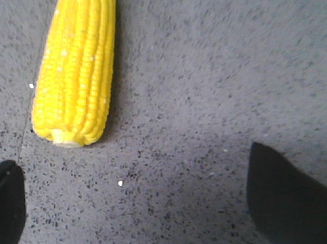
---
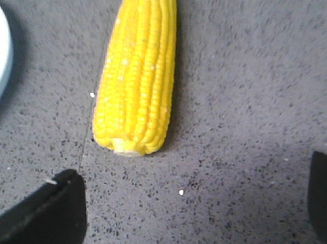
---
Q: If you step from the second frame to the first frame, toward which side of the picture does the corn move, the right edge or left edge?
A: left edge
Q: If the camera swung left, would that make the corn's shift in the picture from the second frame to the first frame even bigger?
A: no
